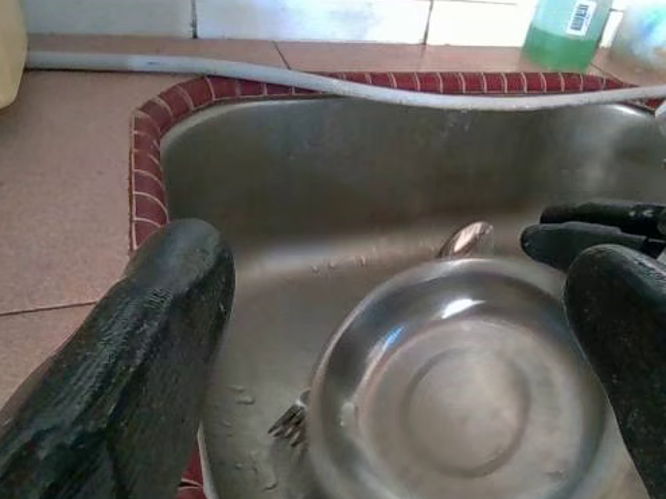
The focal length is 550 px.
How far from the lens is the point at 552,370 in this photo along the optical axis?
20.8 cm

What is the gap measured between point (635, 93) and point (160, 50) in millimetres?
380

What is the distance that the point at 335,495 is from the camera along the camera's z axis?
263 mm

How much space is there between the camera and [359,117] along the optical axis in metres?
0.39

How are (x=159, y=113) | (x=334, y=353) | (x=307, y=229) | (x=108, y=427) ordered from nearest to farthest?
1. (x=108, y=427)
2. (x=334, y=353)
3. (x=159, y=113)
4. (x=307, y=229)

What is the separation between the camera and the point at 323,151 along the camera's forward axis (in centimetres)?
39.3

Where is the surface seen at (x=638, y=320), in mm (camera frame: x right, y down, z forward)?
(46, 11, 78)

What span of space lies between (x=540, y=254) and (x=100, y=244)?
18.7 centimetres

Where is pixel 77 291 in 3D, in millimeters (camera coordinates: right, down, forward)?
(-93, 15, 202)

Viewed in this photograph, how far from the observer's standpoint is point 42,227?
22.7cm

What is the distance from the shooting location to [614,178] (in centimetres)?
46.2

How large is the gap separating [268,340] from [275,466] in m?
0.09

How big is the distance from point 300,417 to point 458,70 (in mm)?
294

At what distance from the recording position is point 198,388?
0.277 feet

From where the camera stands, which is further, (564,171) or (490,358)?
(564,171)

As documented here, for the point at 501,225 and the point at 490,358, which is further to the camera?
the point at 501,225

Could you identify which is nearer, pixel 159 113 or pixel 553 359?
pixel 553 359

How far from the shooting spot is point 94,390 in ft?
0.20

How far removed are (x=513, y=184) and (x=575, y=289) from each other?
392 mm

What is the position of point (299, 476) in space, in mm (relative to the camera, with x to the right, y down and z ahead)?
(-19, 130, 314)

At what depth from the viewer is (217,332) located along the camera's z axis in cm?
9.4

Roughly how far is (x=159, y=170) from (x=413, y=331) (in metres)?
0.15

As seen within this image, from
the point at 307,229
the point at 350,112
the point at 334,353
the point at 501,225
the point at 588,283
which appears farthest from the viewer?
the point at 501,225
